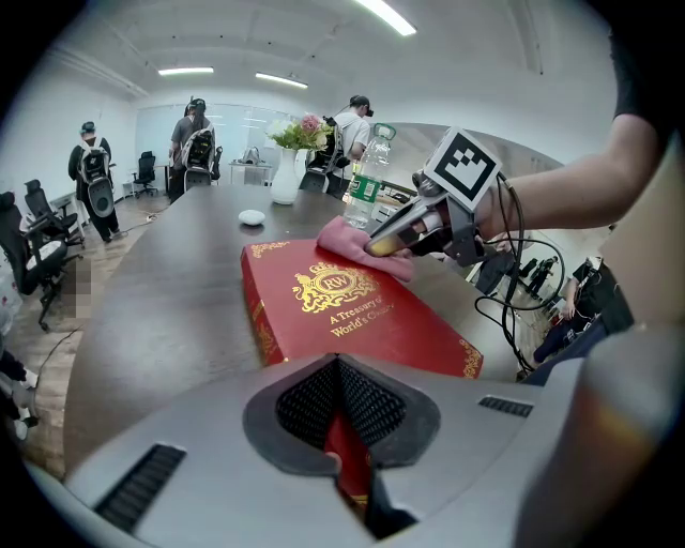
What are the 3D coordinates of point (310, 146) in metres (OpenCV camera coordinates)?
(-0.089, -0.431, 0.457)

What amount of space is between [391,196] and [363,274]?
244.6 centimetres

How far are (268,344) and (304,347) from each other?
30 millimetres

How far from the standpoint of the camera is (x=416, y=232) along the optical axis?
18.2 centimetres

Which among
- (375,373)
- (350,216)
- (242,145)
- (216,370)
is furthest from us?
(242,145)

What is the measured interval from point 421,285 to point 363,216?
300mm

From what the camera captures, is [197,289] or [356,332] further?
[197,289]

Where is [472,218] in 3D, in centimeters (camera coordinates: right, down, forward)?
(14.6, -5.9, 13.9)

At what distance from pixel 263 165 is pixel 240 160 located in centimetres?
66.8

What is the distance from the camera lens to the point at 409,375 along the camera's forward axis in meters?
0.076

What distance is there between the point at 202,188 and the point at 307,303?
34.13 inches

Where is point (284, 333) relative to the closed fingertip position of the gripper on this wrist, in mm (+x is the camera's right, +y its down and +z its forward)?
(-49, -7, 8)

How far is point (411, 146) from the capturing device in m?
3.609

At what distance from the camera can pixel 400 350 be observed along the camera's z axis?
12.8cm

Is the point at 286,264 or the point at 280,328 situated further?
the point at 286,264

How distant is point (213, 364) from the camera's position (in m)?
0.115

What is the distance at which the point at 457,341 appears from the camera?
0.142m

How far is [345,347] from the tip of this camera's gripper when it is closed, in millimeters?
13

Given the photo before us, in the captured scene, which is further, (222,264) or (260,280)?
(222,264)

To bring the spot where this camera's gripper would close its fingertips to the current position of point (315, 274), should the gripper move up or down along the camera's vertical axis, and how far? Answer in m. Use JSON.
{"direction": "up", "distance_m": 0.052}

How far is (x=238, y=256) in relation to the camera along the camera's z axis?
0.255 metres

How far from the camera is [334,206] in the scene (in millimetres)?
756

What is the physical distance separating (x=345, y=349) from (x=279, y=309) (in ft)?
0.213

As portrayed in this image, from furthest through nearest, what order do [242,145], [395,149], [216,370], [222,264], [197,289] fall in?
[395,149] > [242,145] > [222,264] > [197,289] > [216,370]

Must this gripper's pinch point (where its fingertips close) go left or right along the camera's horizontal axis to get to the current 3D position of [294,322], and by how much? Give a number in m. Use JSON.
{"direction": "left", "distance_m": 0.043}

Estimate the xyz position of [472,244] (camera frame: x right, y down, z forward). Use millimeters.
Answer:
(169, -36, 166)

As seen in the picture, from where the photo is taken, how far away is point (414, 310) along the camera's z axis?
6.84 inches
